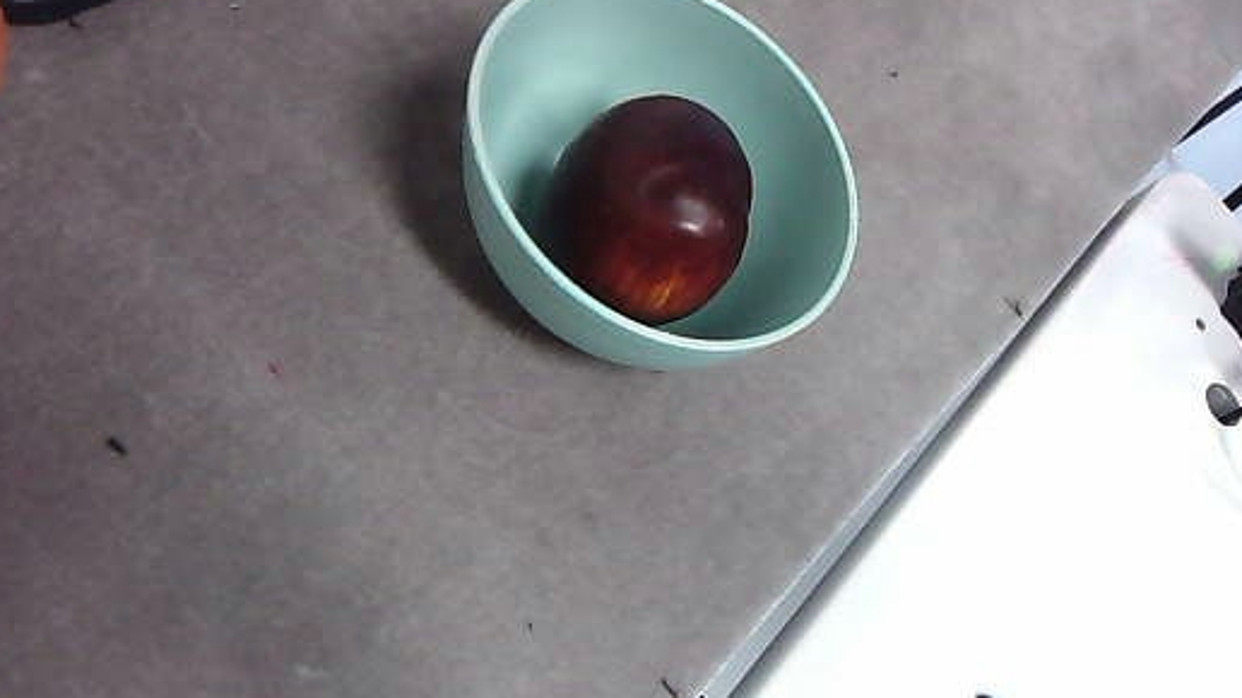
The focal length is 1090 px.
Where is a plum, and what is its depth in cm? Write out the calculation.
Pixel: (651, 208)
Edges: (566, 185), (747, 233)
Size in pixels = √((747 - 566)² + (233 - 185)²) = 187 px
Physical size ≈ 5.4 cm
Depth = focal length · physical size / size in pixels = 1090 · 5.4 / 187 = 31.5 cm
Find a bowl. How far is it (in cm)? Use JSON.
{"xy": [521, 87], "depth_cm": 33.1}
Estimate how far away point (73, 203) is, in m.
0.283
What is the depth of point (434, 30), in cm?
35.2
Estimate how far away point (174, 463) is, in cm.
27.5
